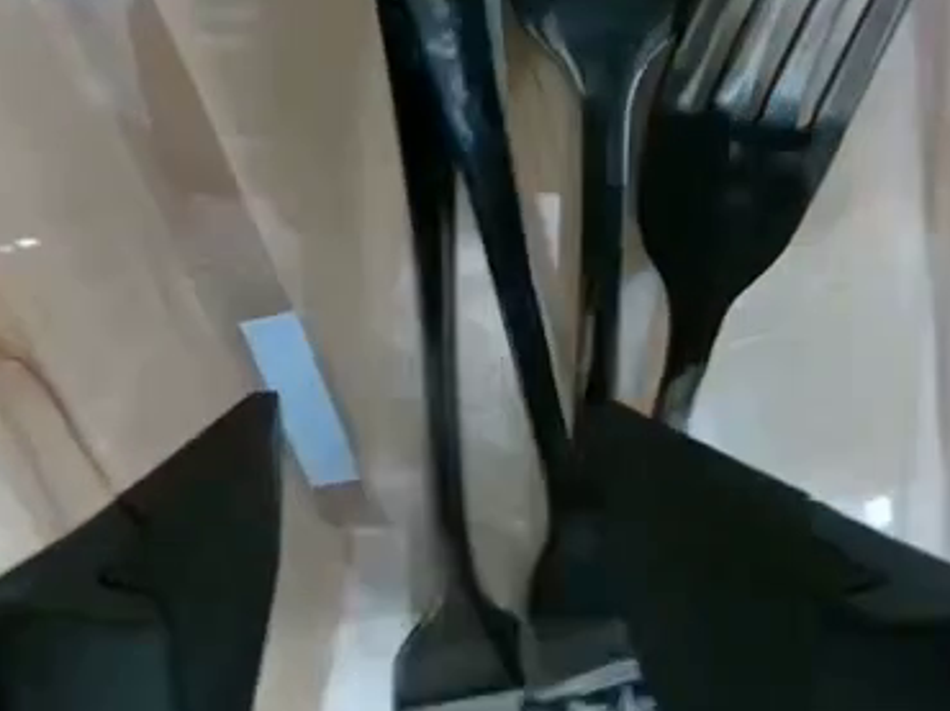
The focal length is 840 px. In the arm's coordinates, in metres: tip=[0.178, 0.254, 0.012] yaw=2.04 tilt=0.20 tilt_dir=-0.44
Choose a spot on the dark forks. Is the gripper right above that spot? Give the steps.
Dark forks: pixel (745, 52)
Going straight down, the gripper lands at: (461, 387)
Gap right in the picture ≈ 0.030 m
Gap up in the picture ≈ 0.048 m
Picture right, in the arm's axes = (cos(yaw), sin(yaw)) = (cos(2.04), sin(2.04)) = (-0.452, 0.892)
Picture up, in the arm's axes = (-sin(yaw), cos(yaw)) = (-0.892, -0.452)
Move = gap right · picture right + gap up · picture up = 0.030 · (-0.452, 0.892) + 0.048 · (-0.892, -0.452) = (-0.056, 0.005) m
Goal = tip + move = (0.178, 0.254) + (-0.056, 0.005) = (0.122, 0.259) m
Distance to move = √((-0.056)² + 0.005²) = 0.056 m
Lined up (within 0.02 m)? 0.056 ≥ 0.02, so no
